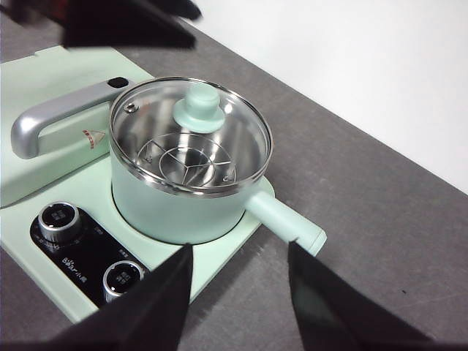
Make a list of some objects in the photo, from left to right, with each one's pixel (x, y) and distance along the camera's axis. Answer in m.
- mint green pot: [158, 214]; 0.297 m
- mint green electric cooker: [244, 140]; 0.358 m

